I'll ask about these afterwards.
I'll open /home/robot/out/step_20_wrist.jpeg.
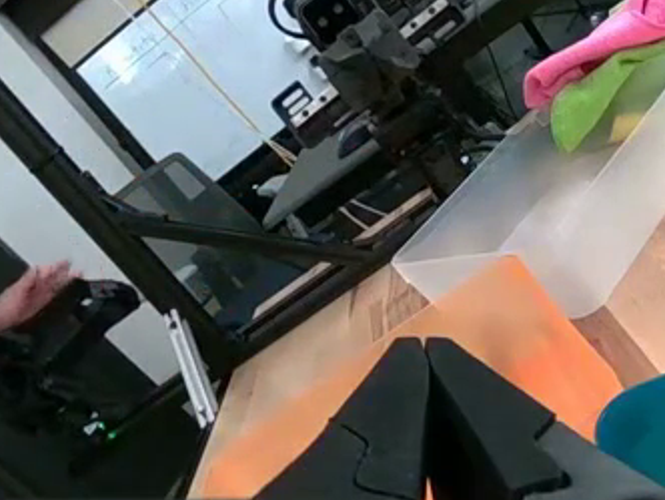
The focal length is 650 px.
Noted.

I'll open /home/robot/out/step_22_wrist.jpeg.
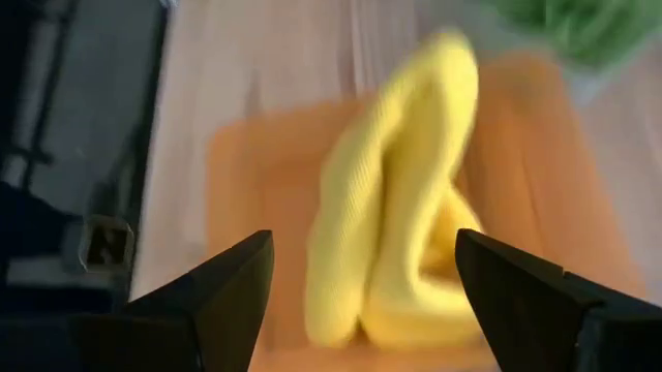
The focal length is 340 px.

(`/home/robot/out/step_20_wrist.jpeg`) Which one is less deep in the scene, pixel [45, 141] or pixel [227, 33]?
pixel [45, 141]
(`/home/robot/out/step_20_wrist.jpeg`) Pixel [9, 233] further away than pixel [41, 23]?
no
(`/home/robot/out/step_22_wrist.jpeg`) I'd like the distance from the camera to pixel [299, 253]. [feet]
~1.0ft
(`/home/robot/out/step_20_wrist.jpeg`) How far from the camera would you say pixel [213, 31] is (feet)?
~11.6ft
